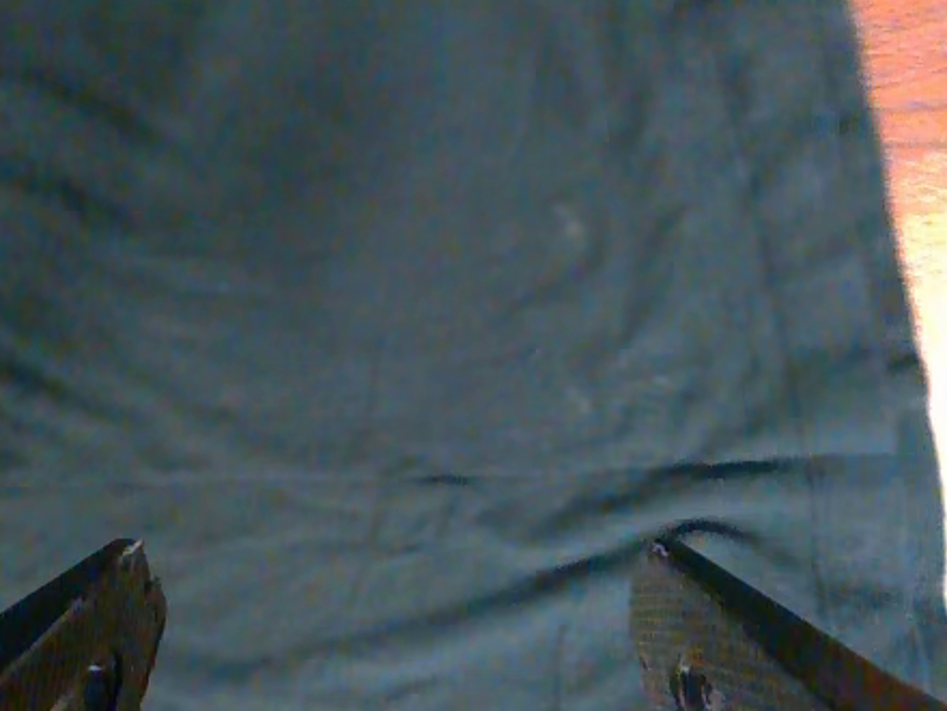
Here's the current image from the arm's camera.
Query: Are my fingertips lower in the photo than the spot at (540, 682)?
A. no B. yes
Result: A.
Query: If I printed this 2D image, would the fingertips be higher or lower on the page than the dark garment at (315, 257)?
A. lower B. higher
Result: A.
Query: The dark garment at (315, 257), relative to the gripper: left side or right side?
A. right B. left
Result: B.
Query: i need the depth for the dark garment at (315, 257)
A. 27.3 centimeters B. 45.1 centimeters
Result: A.
